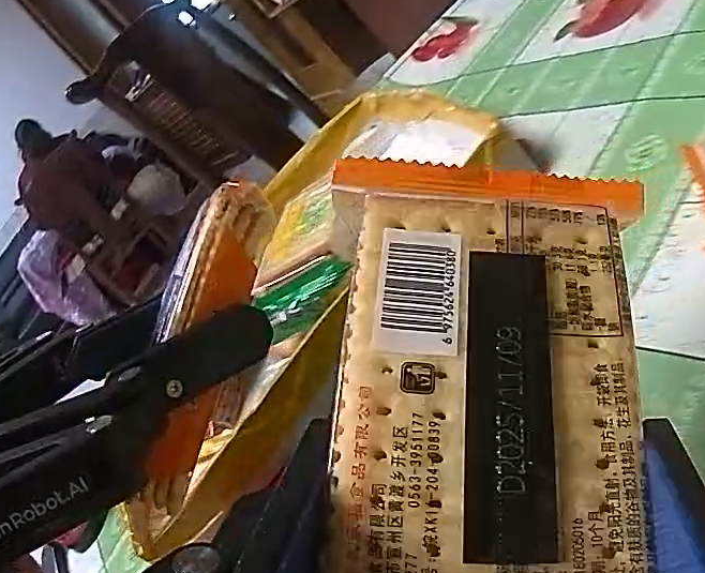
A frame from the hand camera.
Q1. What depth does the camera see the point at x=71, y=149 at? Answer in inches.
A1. About 123.3 in.

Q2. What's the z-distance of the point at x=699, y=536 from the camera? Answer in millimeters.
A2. Looks like 75 mm.

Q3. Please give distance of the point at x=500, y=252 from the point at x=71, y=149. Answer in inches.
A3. Estimated: 134.9 in.

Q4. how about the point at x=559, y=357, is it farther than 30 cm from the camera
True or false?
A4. false

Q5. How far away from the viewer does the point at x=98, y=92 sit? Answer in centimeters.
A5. About 100.2 cm from the camera.

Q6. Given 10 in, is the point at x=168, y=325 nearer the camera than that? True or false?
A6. true

